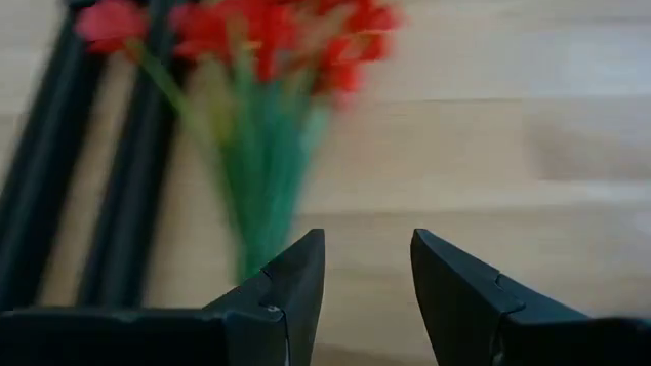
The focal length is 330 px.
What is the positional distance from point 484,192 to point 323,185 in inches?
3.17

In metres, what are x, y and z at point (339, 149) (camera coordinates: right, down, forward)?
(0.008, -0.018, 0.179)

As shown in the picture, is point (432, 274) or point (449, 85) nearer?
point (432, 274)

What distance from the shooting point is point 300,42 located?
0.194 meters

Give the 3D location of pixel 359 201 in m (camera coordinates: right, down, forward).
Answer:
(0.017, 0.009, 0.169)

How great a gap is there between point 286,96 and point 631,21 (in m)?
0.199

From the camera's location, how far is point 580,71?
179 mm

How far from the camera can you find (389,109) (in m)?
0.184

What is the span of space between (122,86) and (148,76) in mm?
24

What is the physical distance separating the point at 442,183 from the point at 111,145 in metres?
0.185

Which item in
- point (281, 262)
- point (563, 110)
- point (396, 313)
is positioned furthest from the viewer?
point (563, 110)

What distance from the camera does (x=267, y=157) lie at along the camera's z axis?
17.6 centimetres

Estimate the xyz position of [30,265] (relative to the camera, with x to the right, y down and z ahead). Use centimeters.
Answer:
(-14.5, 4.0, 16.2)

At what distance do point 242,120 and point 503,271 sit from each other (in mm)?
151

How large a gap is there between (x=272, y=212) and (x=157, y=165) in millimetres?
67

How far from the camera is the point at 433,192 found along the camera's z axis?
0.166 m

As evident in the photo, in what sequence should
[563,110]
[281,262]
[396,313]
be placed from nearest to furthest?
1. [281,262]
2. [396,313]
3. [563,110]

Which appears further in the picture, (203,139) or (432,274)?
(203,139)

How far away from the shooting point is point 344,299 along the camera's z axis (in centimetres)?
15.4

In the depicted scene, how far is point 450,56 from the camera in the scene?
19.1 cm

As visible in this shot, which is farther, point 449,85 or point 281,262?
point 449,85

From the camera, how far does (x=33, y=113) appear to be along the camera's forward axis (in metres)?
0.192

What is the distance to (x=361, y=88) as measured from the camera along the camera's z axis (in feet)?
0.627
